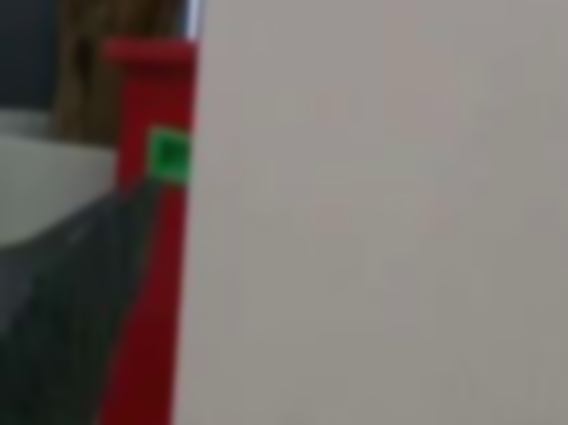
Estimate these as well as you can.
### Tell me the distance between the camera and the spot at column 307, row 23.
51.3 centimeters

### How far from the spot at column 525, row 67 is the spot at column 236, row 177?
21.8 centimeters

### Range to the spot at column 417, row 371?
48.6 centimeters

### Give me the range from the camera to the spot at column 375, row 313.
49.8 centimeters

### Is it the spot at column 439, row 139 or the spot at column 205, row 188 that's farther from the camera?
The spot at column 205, row 188

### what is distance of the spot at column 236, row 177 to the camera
54.0 centimeters

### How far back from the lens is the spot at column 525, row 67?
44.9 centimeters

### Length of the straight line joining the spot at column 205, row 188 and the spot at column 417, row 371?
18.9 centimeters

